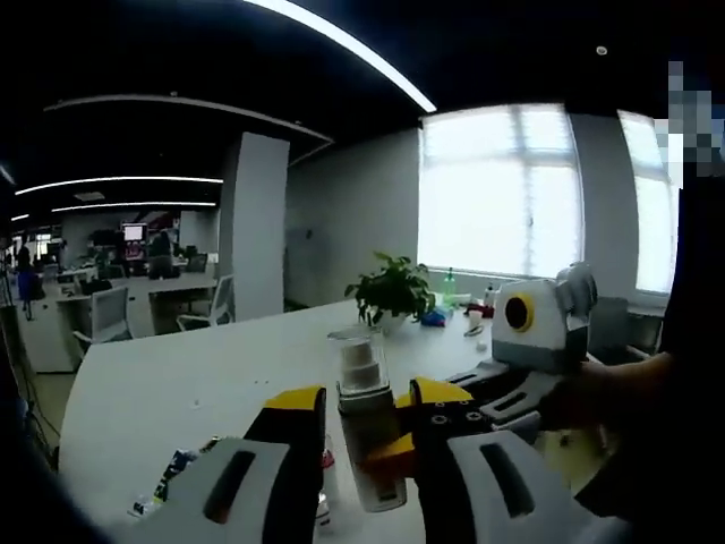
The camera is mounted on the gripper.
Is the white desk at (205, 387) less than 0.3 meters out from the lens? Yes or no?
no
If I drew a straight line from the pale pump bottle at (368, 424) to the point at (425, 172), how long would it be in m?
around 2.8 meters
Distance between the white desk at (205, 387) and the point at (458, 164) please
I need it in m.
around 2.7 meters
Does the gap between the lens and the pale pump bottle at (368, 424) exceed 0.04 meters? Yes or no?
yes
